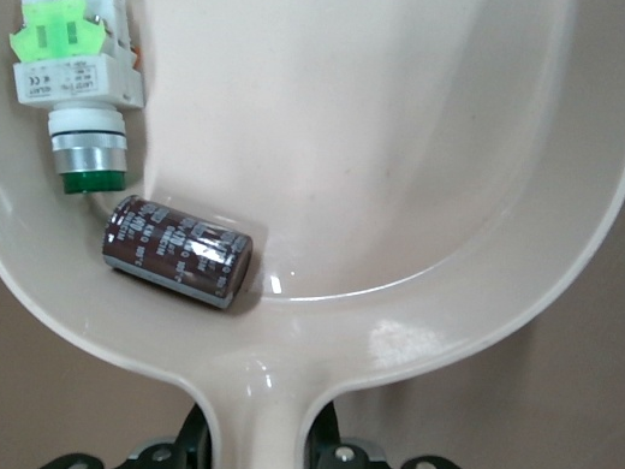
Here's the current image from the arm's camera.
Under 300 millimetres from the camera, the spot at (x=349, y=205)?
yep
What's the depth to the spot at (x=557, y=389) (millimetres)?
267 millimetres
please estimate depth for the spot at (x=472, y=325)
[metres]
0.147 metres
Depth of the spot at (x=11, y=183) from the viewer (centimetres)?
16.9 centimetres
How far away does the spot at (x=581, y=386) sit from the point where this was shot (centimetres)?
26.5 centimetres
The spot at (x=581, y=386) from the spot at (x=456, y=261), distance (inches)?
5.8 inches
